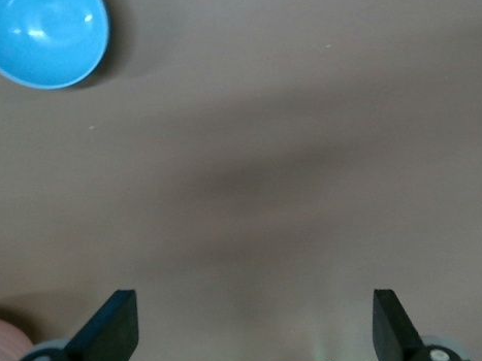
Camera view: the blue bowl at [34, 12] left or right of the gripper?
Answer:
Left
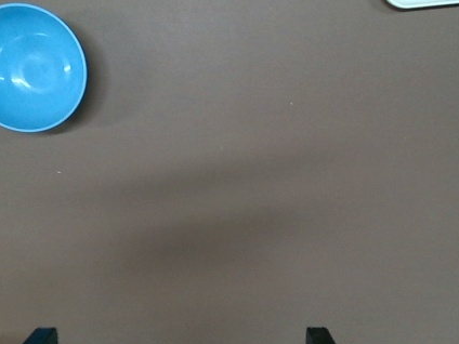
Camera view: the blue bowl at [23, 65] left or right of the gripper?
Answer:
Left
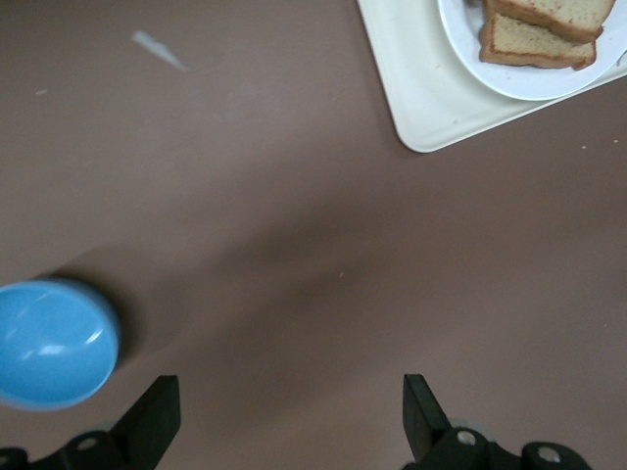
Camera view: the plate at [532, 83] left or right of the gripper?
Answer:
Right
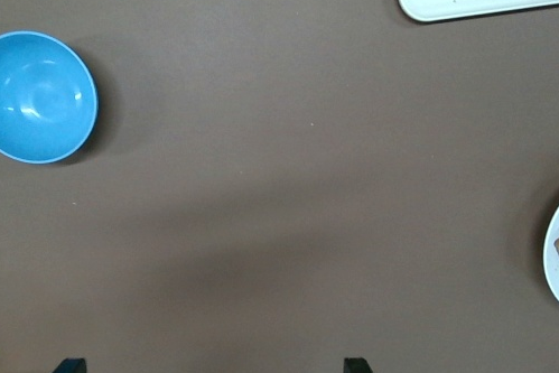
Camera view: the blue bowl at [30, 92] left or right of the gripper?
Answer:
Left
